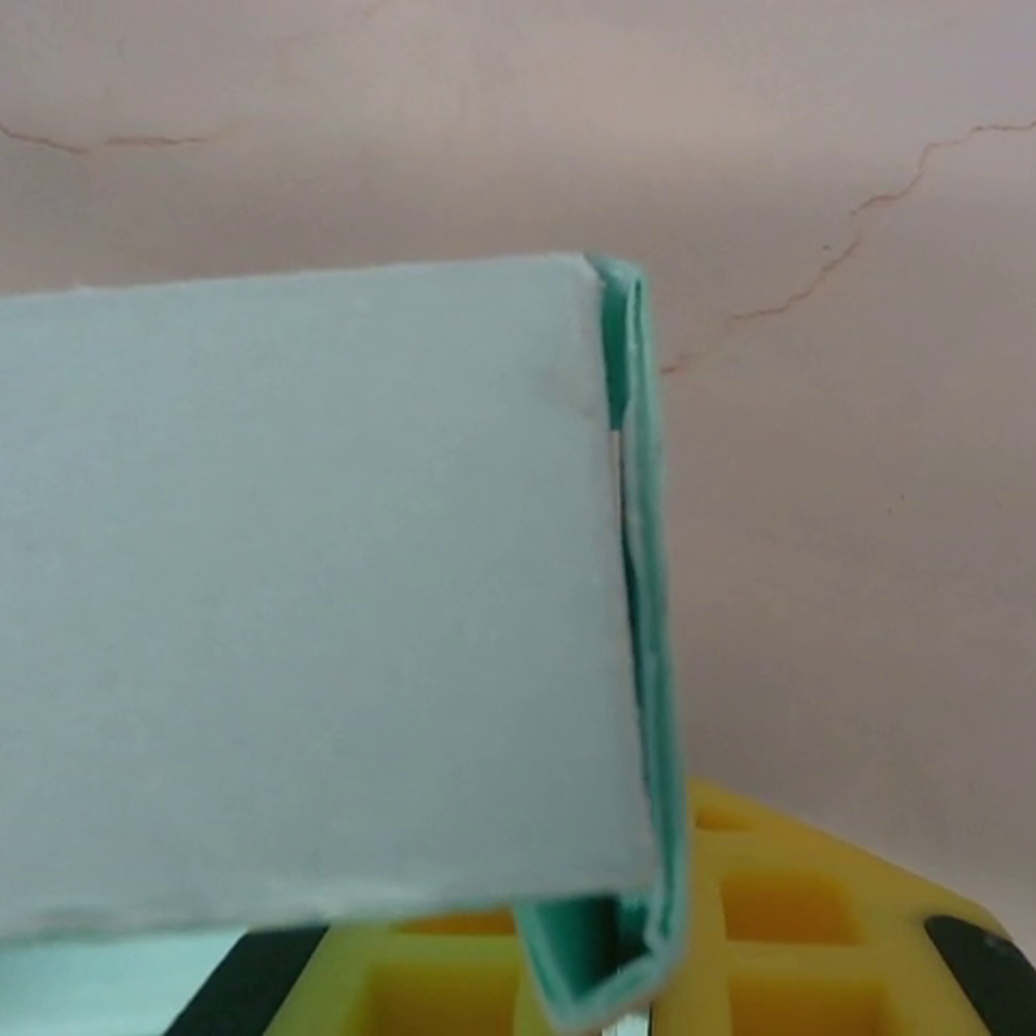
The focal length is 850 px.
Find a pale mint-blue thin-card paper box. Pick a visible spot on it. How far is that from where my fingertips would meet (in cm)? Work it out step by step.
Where the fingertips would meet: pixel (625, 821), depth ≈ 9.4 cm
Pale mint-blue thin-card paper box: pixel (298, 646), depth ≈ 5.4 cm
Forward = object depth - fingertip depth = 5.4 - 9.4 = -4.0 cm
Right of the fingertips ≈ -2.1 cm
Down from the fingertips ≈ -2.5 cm
Total distance = sqrt(forward^2 + right^2 + down^2) = sqrt((-4.0)^2 + (-2.1)^2 + (-2.5)^2) = 5.2 cm
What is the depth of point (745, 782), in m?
0.15
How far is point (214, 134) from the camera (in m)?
0.20
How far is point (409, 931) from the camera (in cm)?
6.2
